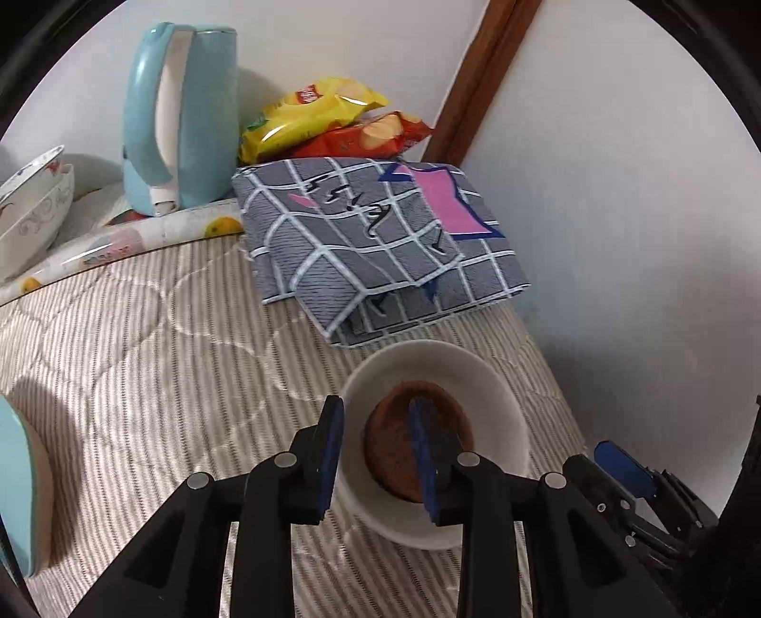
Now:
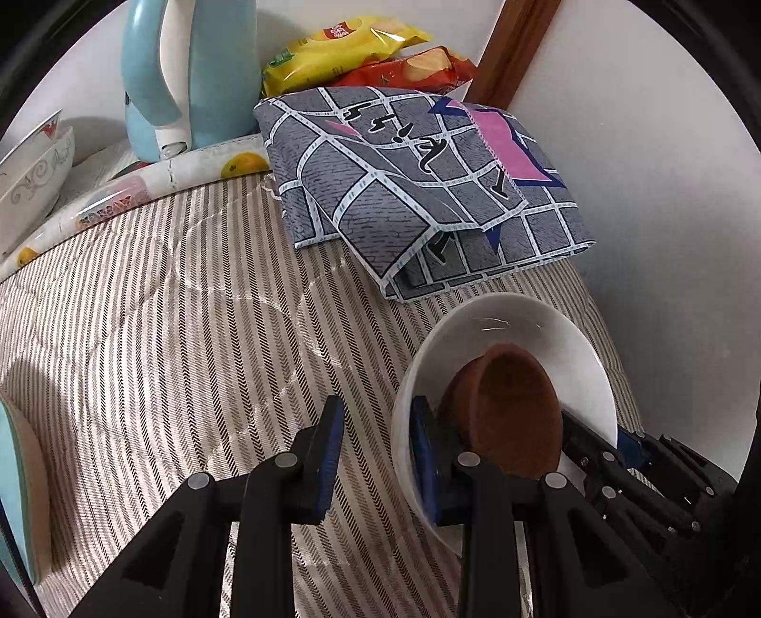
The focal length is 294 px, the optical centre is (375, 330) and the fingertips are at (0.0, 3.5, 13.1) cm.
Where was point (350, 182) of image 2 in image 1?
[303, 255]
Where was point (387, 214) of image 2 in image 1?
[329, 283]
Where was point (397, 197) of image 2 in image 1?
[336, 269]
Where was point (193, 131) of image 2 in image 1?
[181, 192]
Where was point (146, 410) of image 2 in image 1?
[146, 427]
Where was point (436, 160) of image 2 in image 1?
[381, 225]
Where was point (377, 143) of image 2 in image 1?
[331, 213]
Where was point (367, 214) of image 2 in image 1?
[315, 282]
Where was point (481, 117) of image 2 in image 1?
[426, 179]
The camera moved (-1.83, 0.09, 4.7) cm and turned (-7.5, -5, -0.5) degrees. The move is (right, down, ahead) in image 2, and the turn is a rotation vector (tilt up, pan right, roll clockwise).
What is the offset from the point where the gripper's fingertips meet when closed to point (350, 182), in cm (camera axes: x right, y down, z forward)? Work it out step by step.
In image 1: (303, 255)
Lens distortion: too large to triangulate
Depth by eye ≈ 13.2 cm
Right of the camera ≈ -1.3 cm
Down from the camera ≈ -7.4 cm
From the fingertips = (right, down, depth) − fingertips = (-1.3, -7.4, 13.2) − (0.0, 3.5, 13.1) = (-1.3, -10.9, 0.1) cm
If I closed now, would that point be between the fingertips? no
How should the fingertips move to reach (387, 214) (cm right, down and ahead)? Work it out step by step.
In image 1: (329, 283)
Lens distortion: too large to triangulate
Depth by eye ≈ 12.7 cm
Right of the camera ≈ 0.5 cm
Down from the camera ≈ -5.3 cm
From the fingertips = (right, down, depth) − fingertips = (0.5, -5.3, 12.7) − (0.0, 3.5, 13.1) = (0.5, -8.8, -0.4) cm
If I closed now, would that point be between the fingertips? no
